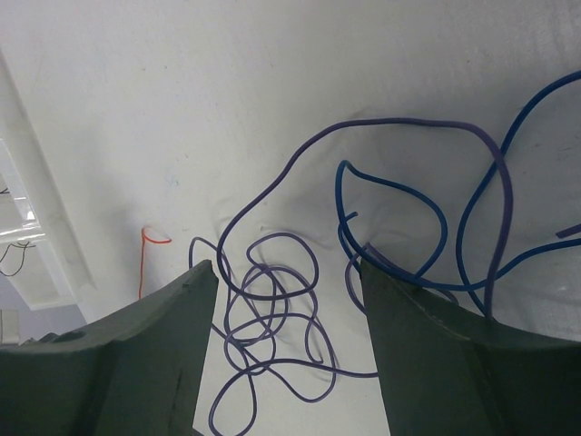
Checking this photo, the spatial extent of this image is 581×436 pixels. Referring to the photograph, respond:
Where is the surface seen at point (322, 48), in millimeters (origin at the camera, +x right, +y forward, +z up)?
(11, 123, 61)

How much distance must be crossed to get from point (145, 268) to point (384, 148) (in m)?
0.29

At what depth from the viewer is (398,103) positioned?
113 millimetres

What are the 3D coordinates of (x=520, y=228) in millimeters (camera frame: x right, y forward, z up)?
(67, 102, -2)

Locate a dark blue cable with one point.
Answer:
(412, 191)

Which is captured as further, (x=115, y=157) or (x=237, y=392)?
(x=237, y=392)

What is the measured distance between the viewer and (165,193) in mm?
249

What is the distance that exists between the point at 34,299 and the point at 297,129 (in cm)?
52.1

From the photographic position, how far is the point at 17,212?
1.475ft

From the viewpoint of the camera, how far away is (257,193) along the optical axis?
0.590 feet

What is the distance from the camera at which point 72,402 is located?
0.185ft

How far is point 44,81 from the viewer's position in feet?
1.05

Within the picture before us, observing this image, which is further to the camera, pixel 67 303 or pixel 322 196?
pixel 67 303

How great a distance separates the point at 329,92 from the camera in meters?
0.13

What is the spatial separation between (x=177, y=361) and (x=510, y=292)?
104 mm

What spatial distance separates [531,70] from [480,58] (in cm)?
1.3

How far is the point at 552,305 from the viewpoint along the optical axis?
0.343ft
